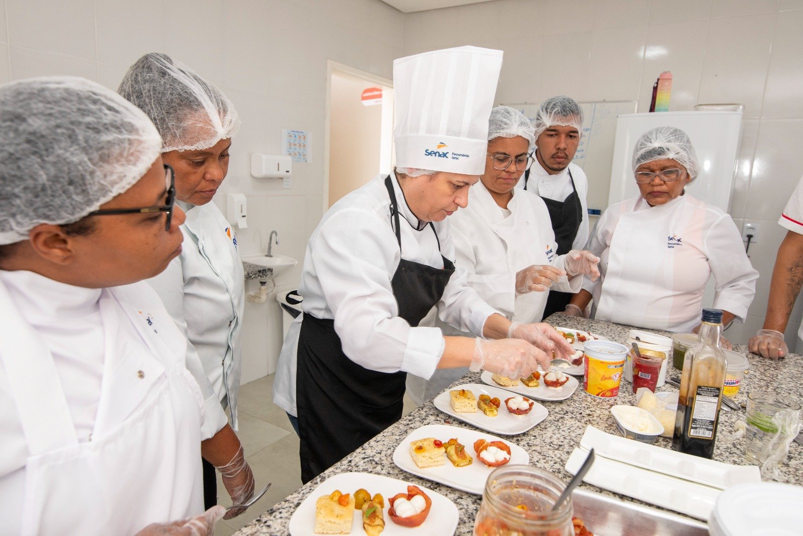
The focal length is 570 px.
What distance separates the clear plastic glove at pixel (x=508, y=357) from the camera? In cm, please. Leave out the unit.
115.2

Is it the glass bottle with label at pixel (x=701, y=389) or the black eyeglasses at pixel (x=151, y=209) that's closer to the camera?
black eyeglasses

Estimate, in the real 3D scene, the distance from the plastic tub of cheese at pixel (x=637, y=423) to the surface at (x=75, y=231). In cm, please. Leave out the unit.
99.7

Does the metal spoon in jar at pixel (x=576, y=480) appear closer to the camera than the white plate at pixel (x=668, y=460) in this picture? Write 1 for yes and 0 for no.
1

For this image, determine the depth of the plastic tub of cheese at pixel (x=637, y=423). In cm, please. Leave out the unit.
109.0

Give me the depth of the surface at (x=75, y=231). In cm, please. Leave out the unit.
73.6

